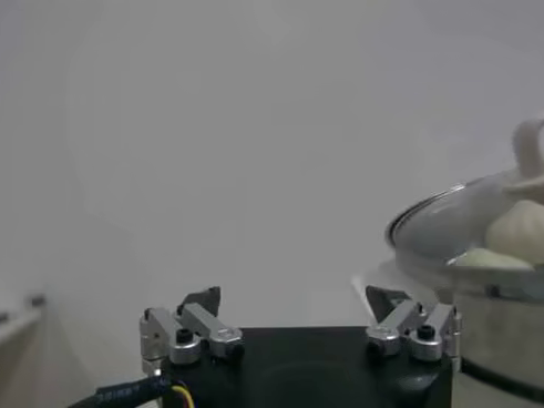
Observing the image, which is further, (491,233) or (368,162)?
(368,162)

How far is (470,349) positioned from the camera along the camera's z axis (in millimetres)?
216

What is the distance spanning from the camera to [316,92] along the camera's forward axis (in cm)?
54.5

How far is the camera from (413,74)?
1.772 ft

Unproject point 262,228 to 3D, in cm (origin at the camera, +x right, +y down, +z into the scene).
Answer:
(-1.5, 3.9, 57.0)

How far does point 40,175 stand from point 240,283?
1.162 feet

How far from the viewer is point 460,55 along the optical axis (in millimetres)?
537

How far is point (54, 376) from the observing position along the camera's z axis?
1.957 feet

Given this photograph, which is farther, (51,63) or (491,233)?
(51,63)

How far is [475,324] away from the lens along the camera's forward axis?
0.20m

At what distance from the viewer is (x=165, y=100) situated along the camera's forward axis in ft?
1.80

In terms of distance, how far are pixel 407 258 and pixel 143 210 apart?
17.21 inches

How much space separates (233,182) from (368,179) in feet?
0.68

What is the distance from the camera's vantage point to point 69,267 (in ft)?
1.90

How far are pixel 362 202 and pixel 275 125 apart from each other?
178 millimetres

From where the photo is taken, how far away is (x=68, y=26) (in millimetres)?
534

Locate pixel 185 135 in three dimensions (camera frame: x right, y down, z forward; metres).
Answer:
(-0.131, -0.103, 0.555)

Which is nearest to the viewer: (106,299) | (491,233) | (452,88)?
(491,233)

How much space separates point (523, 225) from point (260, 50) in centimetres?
40.8

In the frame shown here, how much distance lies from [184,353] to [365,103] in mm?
483

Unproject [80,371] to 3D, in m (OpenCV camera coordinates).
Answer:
(-0.316, 0.277, 0.595)

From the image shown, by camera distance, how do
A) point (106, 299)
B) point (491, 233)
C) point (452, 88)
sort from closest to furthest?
1. point (491, 233)
2. point (452, 88)
3. point (106, 299)
